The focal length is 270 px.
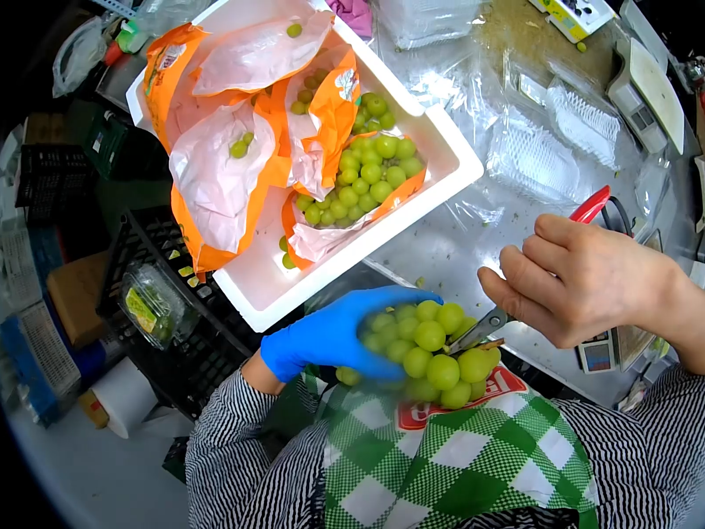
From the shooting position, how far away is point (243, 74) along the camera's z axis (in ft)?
1.275

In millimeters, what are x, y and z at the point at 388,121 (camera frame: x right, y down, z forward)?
(52, -228, 383)

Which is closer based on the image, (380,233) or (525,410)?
(525,410)

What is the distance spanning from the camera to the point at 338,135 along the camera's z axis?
34.2 centimetres

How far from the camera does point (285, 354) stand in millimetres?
248

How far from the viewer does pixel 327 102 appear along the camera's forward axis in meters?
0.307

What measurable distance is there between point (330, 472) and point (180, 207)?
0.329 meters

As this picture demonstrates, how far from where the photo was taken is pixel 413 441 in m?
0.170

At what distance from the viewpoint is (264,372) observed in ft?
0.840

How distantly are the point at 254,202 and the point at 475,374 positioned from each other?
0.304 meters

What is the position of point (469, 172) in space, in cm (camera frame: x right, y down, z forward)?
(13.0, -10.5, 27.3)

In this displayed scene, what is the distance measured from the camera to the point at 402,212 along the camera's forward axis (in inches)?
11.56

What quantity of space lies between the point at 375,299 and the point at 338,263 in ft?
0.264

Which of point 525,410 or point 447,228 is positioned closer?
point 525,410

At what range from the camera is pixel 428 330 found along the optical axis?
200mm

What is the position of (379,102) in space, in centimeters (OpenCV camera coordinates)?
(3.4, -24.4, 35.3)

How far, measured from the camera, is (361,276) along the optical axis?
664 millimetres

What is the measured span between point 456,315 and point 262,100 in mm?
428

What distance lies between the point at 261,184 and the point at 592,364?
2.840ft

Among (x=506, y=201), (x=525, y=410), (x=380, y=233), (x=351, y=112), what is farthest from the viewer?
(x=506, y=201)

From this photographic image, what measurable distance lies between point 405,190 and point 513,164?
0.700 feet

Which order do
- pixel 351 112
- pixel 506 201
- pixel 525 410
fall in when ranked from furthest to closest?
pixel 506 201, pixel 351 112, pixel 525 410
